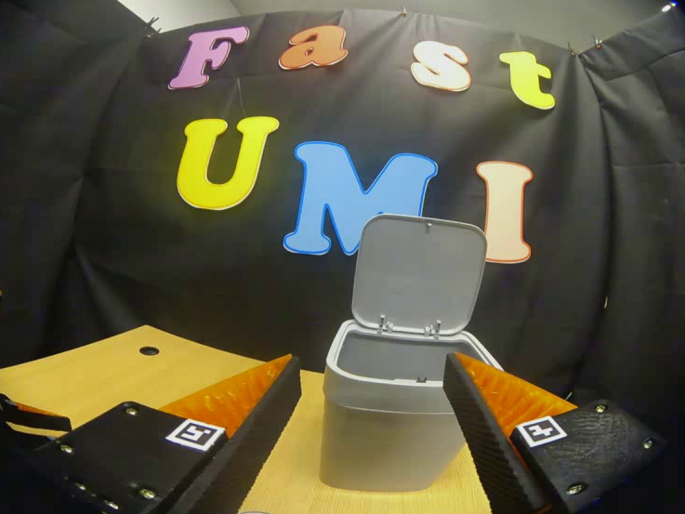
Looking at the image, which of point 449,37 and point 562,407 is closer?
point 562,407

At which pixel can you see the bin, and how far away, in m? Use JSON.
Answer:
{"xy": [390, 432], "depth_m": 0.276}

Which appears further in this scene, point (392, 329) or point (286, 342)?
point (286, 342)

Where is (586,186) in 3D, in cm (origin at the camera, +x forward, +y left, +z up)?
(61.9, -70.5, 22.0)

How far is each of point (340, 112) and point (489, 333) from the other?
2.546ft

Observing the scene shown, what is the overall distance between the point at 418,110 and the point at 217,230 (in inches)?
25.27

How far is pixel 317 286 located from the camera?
72.6cm

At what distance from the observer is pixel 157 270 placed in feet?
2.41

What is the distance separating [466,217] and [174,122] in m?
0.89

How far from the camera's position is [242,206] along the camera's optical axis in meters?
0.72

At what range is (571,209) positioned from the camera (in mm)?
636

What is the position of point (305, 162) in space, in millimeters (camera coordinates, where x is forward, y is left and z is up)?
(695, 96, 263)

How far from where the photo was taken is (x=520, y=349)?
0.69 metres

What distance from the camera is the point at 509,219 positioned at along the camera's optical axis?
2.169ft

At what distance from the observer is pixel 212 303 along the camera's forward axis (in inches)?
29.34

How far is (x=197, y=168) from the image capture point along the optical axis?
714 mm

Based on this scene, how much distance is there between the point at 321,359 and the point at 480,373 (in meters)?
0.69
